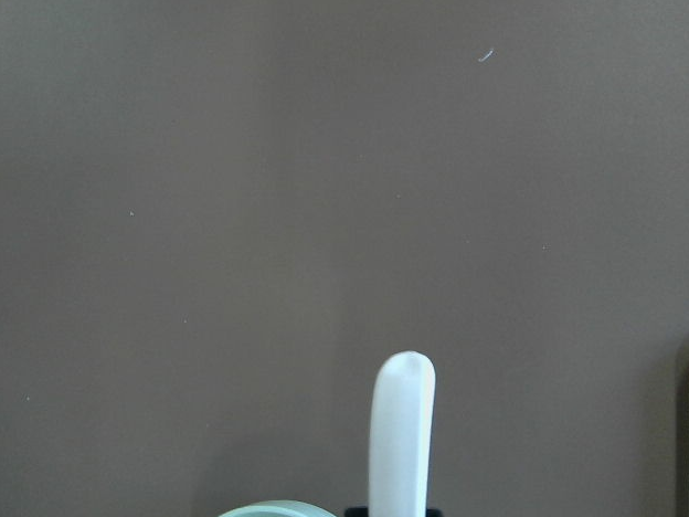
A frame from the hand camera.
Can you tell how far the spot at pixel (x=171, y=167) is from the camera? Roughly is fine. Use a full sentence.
Looking through the camera, the spot at pixel (x=171, y=167) is about 15 in away.
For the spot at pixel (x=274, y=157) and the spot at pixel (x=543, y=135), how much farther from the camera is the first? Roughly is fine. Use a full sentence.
The additional distance from the camera to the spot at pixel (x=274, y=157), beyond the spot at pixel (x=543, y=135), is 2 in.
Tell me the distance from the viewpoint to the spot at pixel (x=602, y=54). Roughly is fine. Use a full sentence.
The spot at pixel (x=602, y=54) is at a depth of 12 in.
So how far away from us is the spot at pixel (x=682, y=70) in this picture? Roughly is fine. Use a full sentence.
From the lens, the spot at pixel (x=682, y=70) is about 11 in away.
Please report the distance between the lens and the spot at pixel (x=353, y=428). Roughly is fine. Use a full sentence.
The camera is separated from the spot at pixel (x=353, y=428) by 13 in.
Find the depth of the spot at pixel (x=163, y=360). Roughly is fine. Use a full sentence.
The distance between the camera and the spot at pixel (x=163, y=360) comes out to 15 in.
